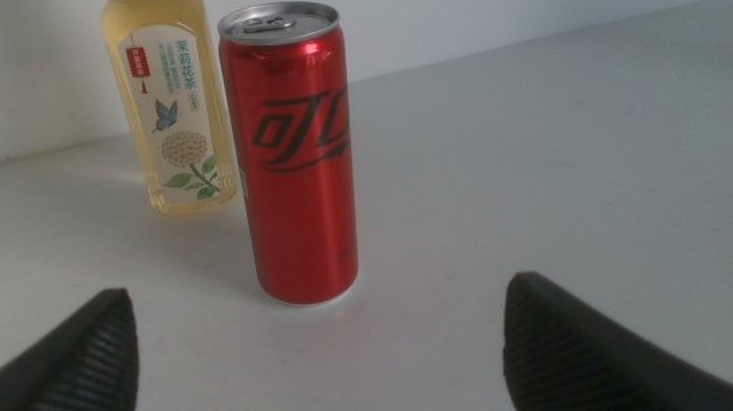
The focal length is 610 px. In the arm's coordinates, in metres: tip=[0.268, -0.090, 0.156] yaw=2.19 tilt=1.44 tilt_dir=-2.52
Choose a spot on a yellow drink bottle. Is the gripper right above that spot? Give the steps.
Yellow drink bottle: at (164, 103)
Spot straight below the gripper: below the image
Gap right in the image: about -0.090 m
Gap up in the image: about 0.249 m
Image right, in the arm's axes = (cos(yaw), sin(yaw)) = (cos(2.19), sin(2.19)) = (-0.580, 0.814)
Image up, in the arm's axes = (-sin(yaw), cos(yaw)) = (-0.814, -0.580)
Move = gap right * image right + gap up * image up = -0.090 * (-0.580, 0.814) + 0.249 * (-0.814, -0.580) = (-0.150, -0.218) m
New position = tip + move = (0.268, -0.090) + (-0.150, -0.218) = (0.118, -0.308) m
Distance to move = sqrt((-0.150)^2 + (-0.218)^2) = 0.265 m
Lined up (within 0.02 m)? 0.265 >= 0.02, so no
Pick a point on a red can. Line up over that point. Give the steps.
Red can: at (291, 157)
Spot straight below the gripper: below the image
Gap right in the image: about -0.011 m
Gap up in the image: about 0.148 m
Image right, in the arm's axes = (cos(yaw), sin(yaw)) = (cos(2.19), sin(2.19)) = (-0.580, 0.814)
Image up, in the arm's axes = (-sin(yaw), cos(yaw)) = (-0.814, -0.580)
Move = gap right * image right + gap up * image up = -0.011 * (-0.580, 0.814) + 0.148 * (-0.814, -0.580) = (-0.114, -0.095) m
New position = tip + move = (0.268, -0.090) + (-0.114, -0.095) = (0.154, -0.185) m
Distance to move = sqrt((-0.114)^2 + (-0.095)^2) = 0.148 m
Lined up before the move (within 0.02 m)? 0.148 >= 0.02, so no
